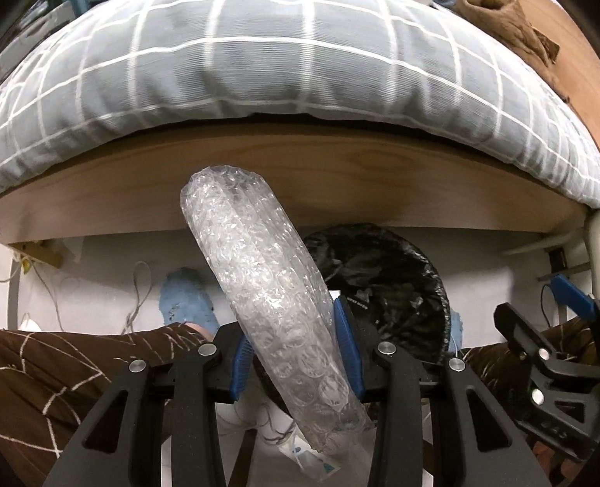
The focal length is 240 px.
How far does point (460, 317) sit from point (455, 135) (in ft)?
2.026

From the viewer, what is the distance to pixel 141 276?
1.645 feet

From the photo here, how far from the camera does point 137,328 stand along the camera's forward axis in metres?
0.460

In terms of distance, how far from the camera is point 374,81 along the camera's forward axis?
0.332ft

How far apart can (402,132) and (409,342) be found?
32.6 cm

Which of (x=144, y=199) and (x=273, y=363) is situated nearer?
(x=273, y=363)

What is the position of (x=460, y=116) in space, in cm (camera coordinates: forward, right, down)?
(11.4, 10.5, -8.4)

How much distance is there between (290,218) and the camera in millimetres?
290

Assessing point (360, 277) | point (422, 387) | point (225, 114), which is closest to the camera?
point (422, 387)

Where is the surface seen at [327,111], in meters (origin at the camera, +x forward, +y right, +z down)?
(0.117, 0.015, -0.073)

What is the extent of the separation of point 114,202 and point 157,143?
0.124m

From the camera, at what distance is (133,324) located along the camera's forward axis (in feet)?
1.517

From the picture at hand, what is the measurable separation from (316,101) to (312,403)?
14.1 cm

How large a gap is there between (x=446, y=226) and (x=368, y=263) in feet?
0.482

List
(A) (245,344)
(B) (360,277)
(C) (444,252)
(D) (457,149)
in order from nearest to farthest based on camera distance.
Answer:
(A) (245,344) < (D) (457,149) < (B) (360,277) < (C) (444,252)

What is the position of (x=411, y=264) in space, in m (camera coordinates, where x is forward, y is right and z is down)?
(0.321, 0.163, 0.030)

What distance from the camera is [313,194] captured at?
0.240 meters

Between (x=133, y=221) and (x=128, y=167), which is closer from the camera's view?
(x=128, y=167)

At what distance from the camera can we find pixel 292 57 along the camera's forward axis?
0.090 metres

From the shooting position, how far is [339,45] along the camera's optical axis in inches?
3.48

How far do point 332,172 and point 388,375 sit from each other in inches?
6.85

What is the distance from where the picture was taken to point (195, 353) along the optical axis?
2.79 inches

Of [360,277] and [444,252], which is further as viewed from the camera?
[444,252]
